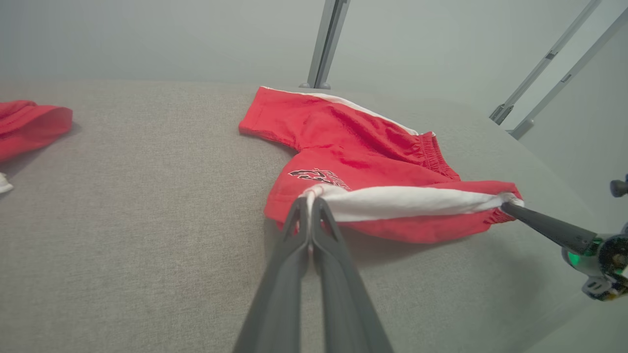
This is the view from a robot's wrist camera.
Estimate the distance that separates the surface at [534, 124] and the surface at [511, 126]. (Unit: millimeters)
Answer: Roughly 111 mm.
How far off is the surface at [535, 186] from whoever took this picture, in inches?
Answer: Roughly 17.9 in.
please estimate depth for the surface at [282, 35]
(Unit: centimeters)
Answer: Roughly 63.7 cm.
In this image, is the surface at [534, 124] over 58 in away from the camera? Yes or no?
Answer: No.
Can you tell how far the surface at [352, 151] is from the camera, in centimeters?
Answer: Roughly 31.9 cm.
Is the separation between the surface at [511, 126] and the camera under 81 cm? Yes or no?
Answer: No.
